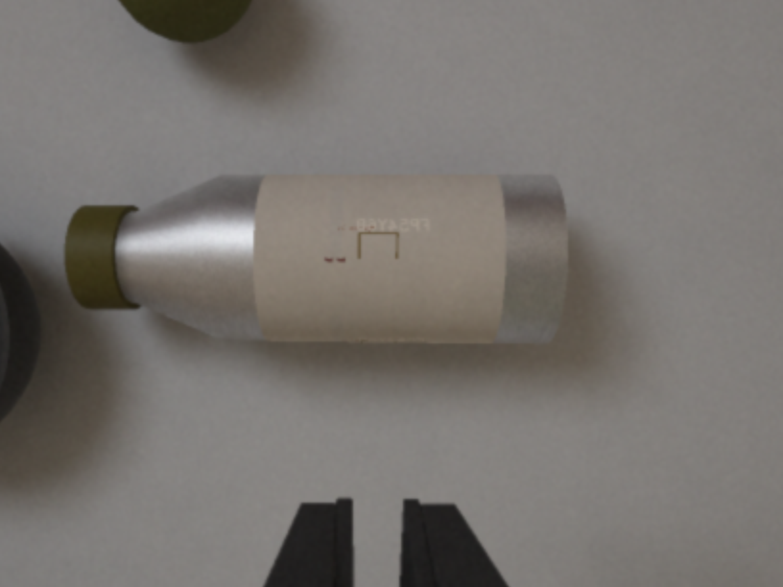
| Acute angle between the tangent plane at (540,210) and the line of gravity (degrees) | 61 |
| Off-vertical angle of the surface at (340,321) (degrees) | 42 |
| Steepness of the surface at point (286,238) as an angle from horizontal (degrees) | 9 |
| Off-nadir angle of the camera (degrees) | 0 |
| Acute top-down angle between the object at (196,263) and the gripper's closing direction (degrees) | 0 |
